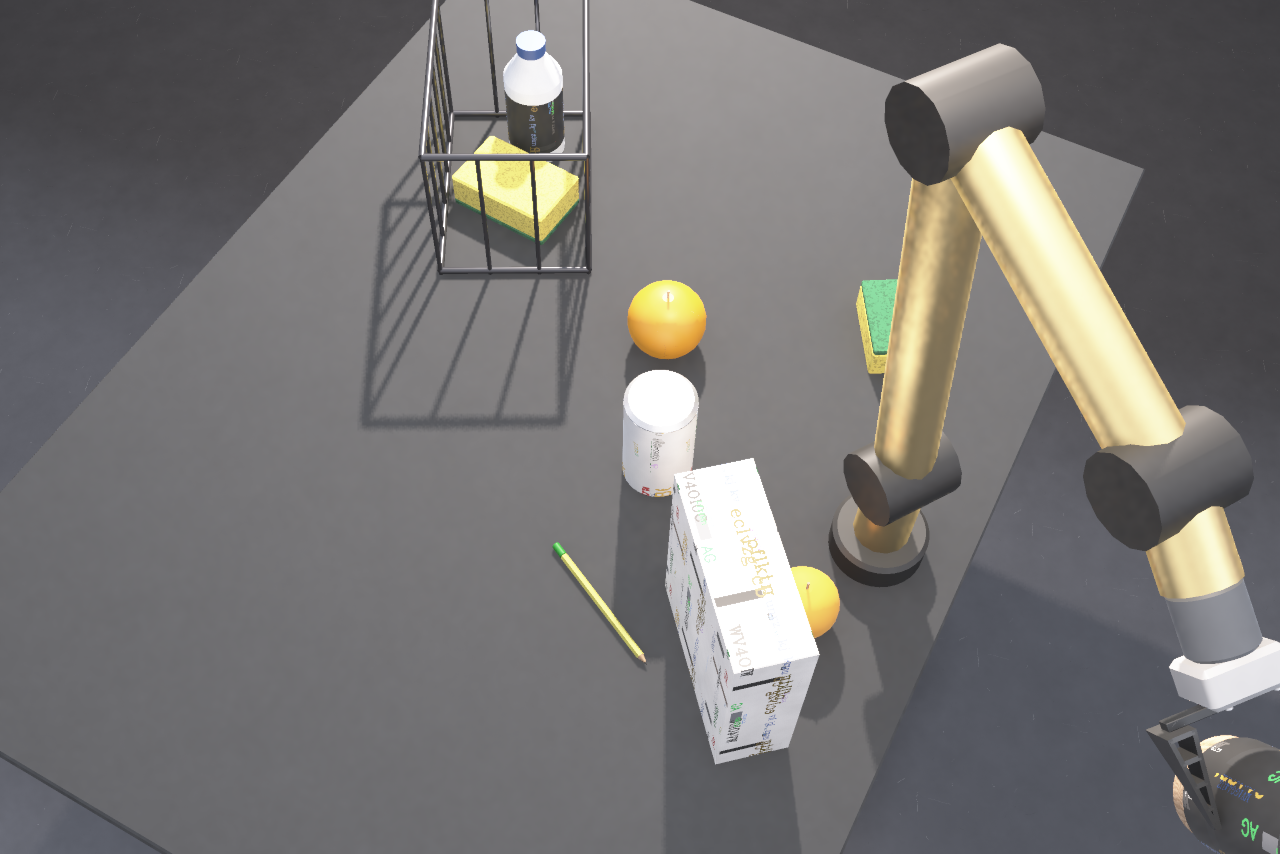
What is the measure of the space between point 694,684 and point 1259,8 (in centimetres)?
208.5

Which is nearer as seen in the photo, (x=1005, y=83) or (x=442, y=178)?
(x=1005, y=83)

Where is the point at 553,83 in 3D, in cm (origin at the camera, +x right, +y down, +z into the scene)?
(-9.0, -35.7, 140.9)

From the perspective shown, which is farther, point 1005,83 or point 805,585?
point 805,585

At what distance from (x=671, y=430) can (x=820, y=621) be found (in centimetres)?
20.7

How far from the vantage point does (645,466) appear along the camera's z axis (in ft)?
4.015

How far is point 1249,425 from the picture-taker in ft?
6.814

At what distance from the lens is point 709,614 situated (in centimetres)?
102.0

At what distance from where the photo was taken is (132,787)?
1116mm

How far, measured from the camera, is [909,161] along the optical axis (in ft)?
2.815

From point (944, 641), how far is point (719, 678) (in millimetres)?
924

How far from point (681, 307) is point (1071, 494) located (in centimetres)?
94.7

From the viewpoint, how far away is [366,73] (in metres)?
2.444

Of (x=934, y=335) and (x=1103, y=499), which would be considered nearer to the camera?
(x=1103, y=499)

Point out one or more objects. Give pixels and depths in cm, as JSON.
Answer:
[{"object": "box", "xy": [737, 611], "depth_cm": 99.1}, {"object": "sponge", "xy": [516, 191], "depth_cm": 141.8}]

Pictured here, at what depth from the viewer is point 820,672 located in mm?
1182

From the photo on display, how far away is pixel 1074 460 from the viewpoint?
203.7cm

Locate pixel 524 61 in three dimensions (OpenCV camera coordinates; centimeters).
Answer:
(-11.9, -37.5, 139.0)
